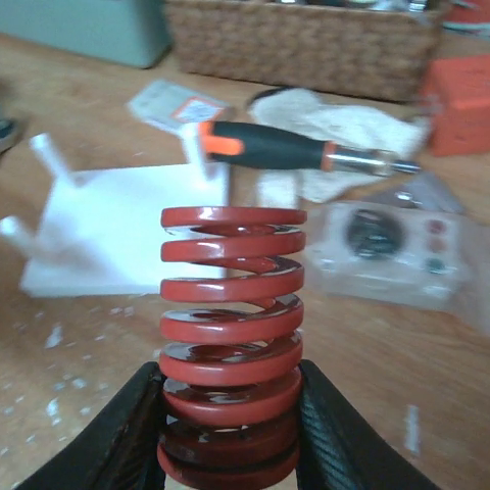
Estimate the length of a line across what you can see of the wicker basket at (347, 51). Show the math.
Actual size ≈ 25.2 cm
Opposite edges: (175, 50), (433, 50)
Size in pixels = 433 − 175 = 258 px
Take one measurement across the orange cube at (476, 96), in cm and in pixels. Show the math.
Actual size ≈ 7.7 cm
Opposite edges: (473, 57), (482, 151)
Size in pixels = √((482 − 473)² + (151 − 57)²) = 94 px
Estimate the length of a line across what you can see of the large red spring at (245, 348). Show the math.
Actual size ≈ 2.9 cm
Opposite edges: (166, 347), (301, 349)
Size in pixels = √((301 − 166)² + (349 − 347)²) = 135 px
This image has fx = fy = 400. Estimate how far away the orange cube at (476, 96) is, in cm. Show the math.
Depth = focal length × actual size ÷ size in pixels = 400 × 7.7 ÷ 94 = 32.8 cm
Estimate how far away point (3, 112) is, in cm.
45.3
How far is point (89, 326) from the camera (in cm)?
30.0
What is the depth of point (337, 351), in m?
0.269
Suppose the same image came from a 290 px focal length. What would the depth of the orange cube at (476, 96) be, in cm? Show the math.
Depth = focal length × actual size ÷ size in pixels = 290 × 7.7 ÷ 94 = 23.8 cm
